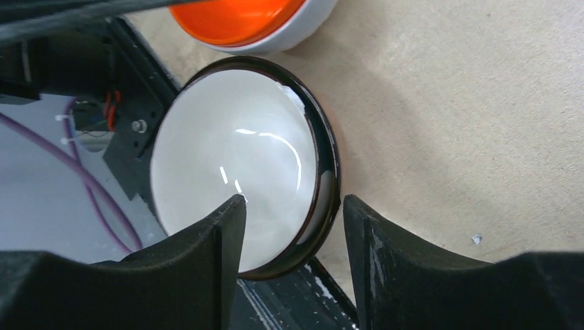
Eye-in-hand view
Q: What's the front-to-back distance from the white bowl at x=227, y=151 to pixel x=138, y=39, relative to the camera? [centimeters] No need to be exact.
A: 12 cm
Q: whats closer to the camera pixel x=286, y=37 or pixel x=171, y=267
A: pixel x=171, y=267
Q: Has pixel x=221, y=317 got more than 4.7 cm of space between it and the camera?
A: yes
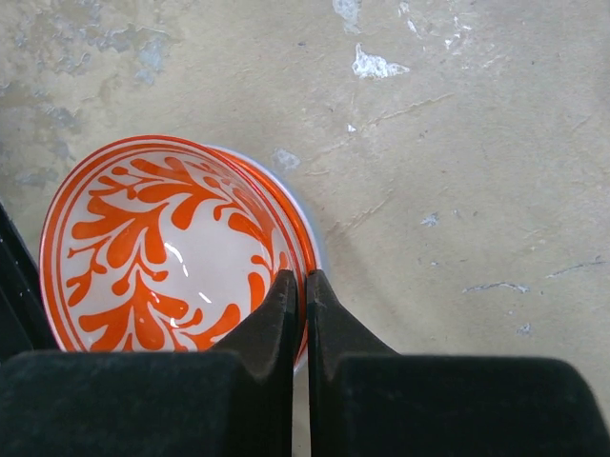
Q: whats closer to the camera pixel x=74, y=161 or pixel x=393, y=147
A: pixel x=393, y=147
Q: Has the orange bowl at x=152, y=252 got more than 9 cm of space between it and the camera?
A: yes
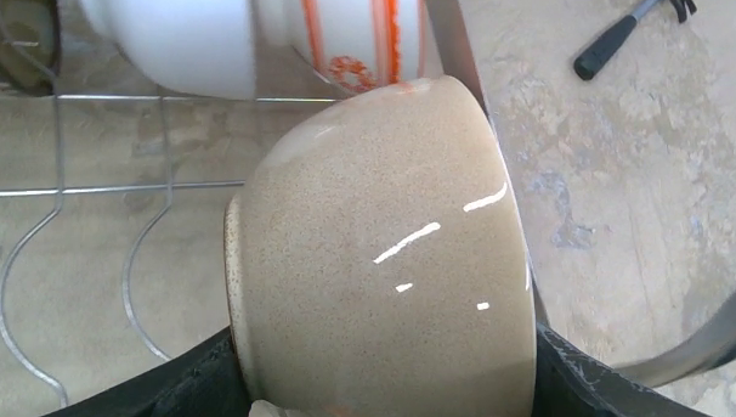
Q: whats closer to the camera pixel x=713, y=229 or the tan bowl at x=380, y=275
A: the tan bowl at x=380, y=275
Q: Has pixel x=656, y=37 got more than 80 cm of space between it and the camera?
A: no
